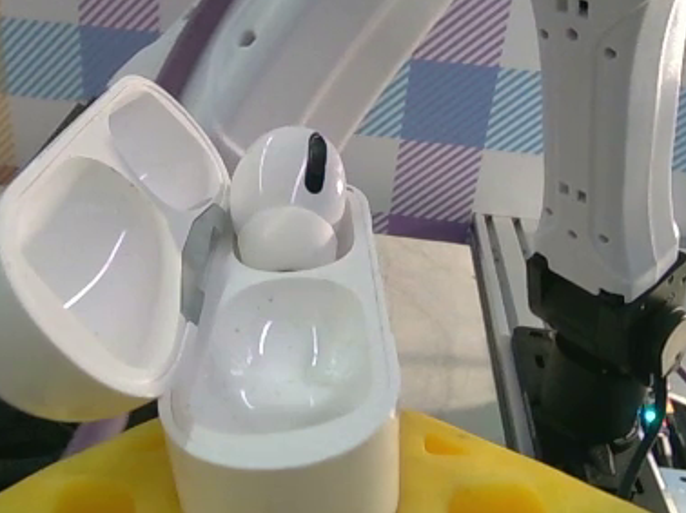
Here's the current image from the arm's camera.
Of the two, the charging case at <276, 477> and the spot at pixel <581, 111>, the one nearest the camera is the charging case at <276, 477>.
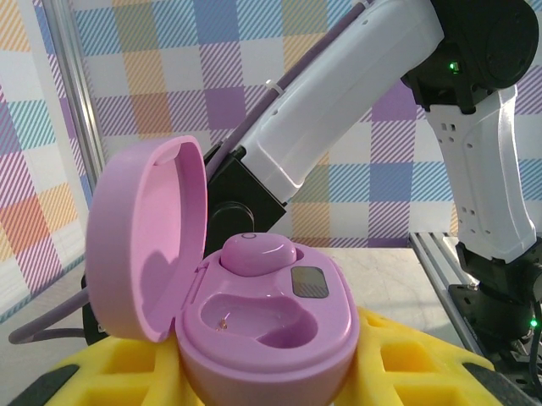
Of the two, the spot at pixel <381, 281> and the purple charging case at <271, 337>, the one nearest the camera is the purple charging case at <271, 337>.
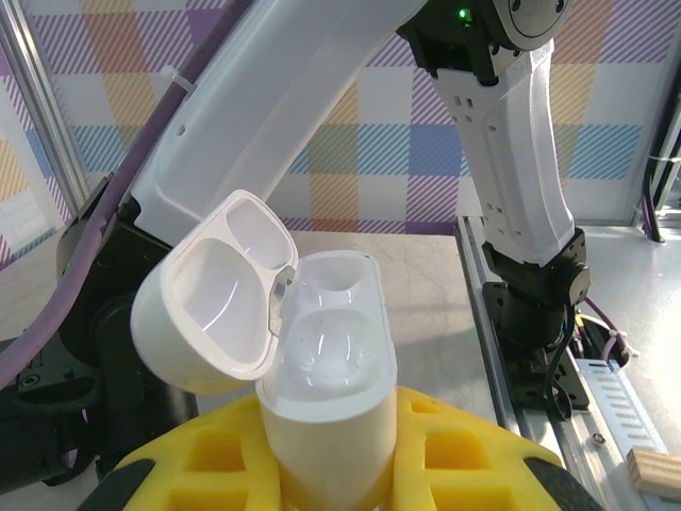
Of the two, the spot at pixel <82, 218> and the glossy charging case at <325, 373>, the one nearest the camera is the glossy charging case at <325, 373>.
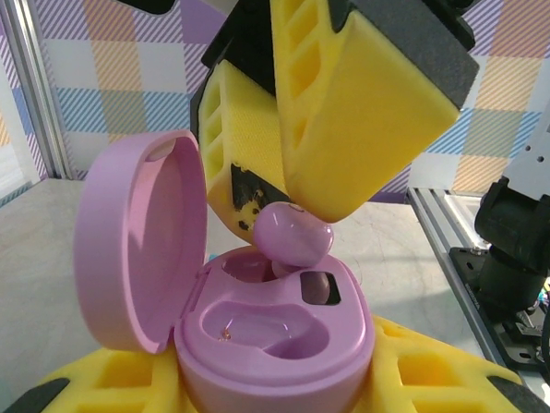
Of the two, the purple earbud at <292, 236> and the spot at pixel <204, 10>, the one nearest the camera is the purple earbud at <292, 236>.
